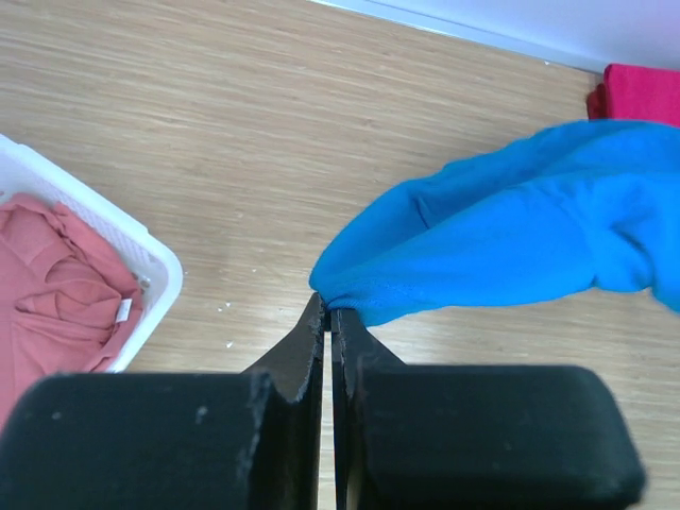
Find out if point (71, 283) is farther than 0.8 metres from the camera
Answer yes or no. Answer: no
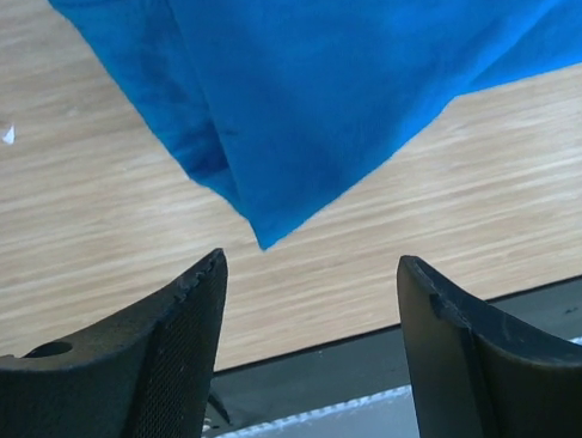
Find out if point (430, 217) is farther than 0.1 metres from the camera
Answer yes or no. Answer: yes
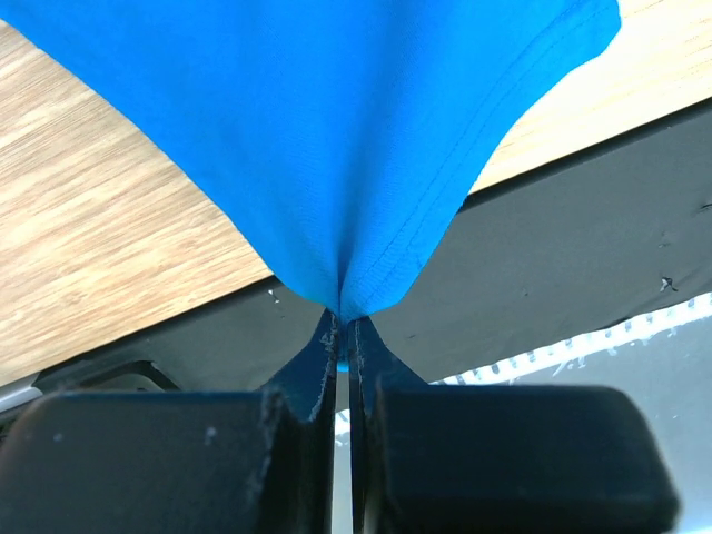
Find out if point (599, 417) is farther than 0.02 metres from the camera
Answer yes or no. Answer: yes
